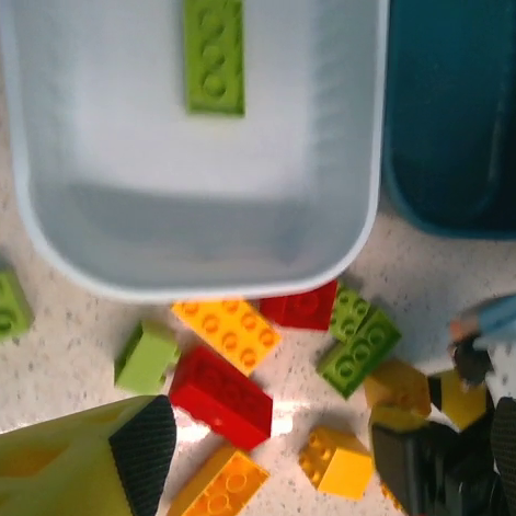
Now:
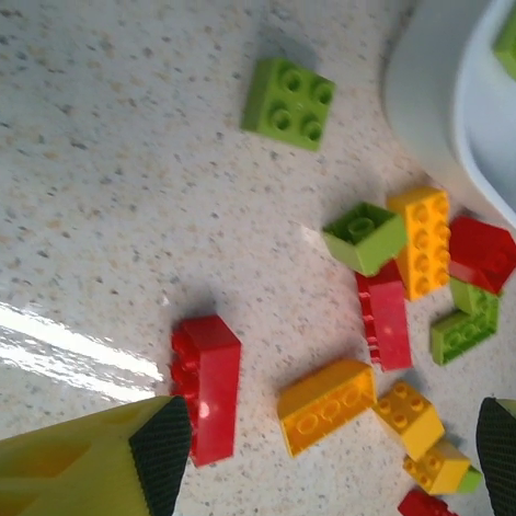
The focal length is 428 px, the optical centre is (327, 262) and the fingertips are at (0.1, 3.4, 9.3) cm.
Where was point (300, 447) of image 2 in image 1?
out of view
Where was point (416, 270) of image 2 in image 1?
[228, 349]
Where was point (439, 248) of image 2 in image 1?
[243, 316]
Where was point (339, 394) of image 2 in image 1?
[216, 488]
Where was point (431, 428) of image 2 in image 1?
[354, 467]
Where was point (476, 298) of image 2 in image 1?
[336, 328]
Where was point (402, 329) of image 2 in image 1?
[230, 413]
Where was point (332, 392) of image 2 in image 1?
[206, 490]
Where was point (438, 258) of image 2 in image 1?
[244, 326]
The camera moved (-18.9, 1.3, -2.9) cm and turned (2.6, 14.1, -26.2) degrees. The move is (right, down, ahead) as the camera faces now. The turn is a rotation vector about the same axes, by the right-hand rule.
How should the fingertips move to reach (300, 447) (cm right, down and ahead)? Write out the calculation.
Match in image 1: out of view, so can't triangulate
Depth ~ 24.6 cm
Right of the camera = (x - centre x) * depth / focal length = (300 - 327) * 24.6 / 428 = -1.6 cm
Down from the camera = (y - centre y) * depth / focal length = (447 - 262) * 24.6 / 428 = 10.6 cm
Offset = (right, down, depth) - fingertips = (-1.6, 10.6, 24.6) - (0.1, 3.4, 9.3) = (-1.7, 7.2, 15.3) cm
If I closed now, would that point be between the fingertips? no
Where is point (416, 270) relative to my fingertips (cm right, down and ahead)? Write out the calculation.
Match in image 1: (228, 349)
Lens distortion: small
With the camera's turn undone = (228, 349) rotated by (-2.6, -14.1, 26.2) degrees = (72, 295)
Disparity in x = 72 - 416 = -344 px
Pixels from centre = 72 - 327 = -255 px
Depth = (focal length * move right - pixels from centre * move ahead) / disparity = (428 * (-18.9) - (-255) * (-2.9)) / (-344) = (-8089.2 - 739.5) / (-344) = -8828.7 / (-344) = 25.7 cm
Right of the camera = (x - centre x) * depth / focal length = (416 - 327) * 25.7 / 428 = 5.3 cm
Down from the camera = (y - centre y) * depth / focal length = (270 - 262) * 25.7 / 428 = 0.5 cm
Offset = (right, down, depth) - fingertips = (5.3, 0.5, 25.7) - (0.1, 3.4, 9.3) = (5.2, -2.9, 16.4) cm
If I closed now, would that point be between the fingertips? no
